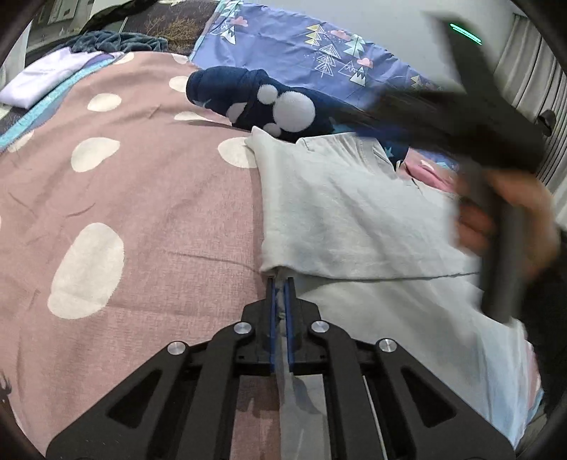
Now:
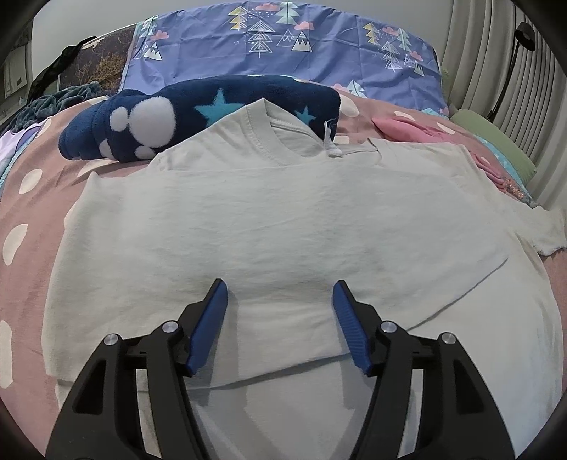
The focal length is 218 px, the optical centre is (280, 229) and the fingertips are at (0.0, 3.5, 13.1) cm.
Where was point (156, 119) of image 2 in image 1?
[300, 111]
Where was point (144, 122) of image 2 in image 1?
[290, 108]
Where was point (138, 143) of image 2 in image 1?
[272, 120]
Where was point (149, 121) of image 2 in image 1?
[294, 109]
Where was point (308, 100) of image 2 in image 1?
[393, 143]
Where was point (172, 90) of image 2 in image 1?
[309, 94]
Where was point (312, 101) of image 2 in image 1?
[395, 144]
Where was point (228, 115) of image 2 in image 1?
[348, 132]
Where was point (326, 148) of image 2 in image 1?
[397, 177]
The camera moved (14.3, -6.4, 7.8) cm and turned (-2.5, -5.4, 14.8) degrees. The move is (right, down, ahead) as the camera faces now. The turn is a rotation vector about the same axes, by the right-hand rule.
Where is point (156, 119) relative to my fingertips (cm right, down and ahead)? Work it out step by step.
Same point in image 1: (300, 111)
Lens distortion: too large to triangulate
Depth ≈ 18.8 cm
Right of the camera ≈ -13.6 cm
Down from the camera ≈ -12.1 cm
Offset = (right, down, depth) − fingertips = (-13.6, -12.1, 18.8) − (0.0, 3.5, 13.1) = (-13.6, -15.6, 5.7) cm
If I closed now, would that point be between the fingertips? no
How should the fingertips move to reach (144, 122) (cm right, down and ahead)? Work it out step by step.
Same point in image 1: (290, 108)
Lens distortion: too large to triangulate
Depth ≈ 18.6 cm
Right of the camera ≈ -15.1 cm
Down from the camera ≈ -11.9 cm
Offset = (right, down, depth) − fingertips = (-15.1, -11.9, 18.6) − (0.0, 3.5, 13.1) = (-15.1, -15.4, 5.5) cm
If I closed now, would that point be between the fingertips? no
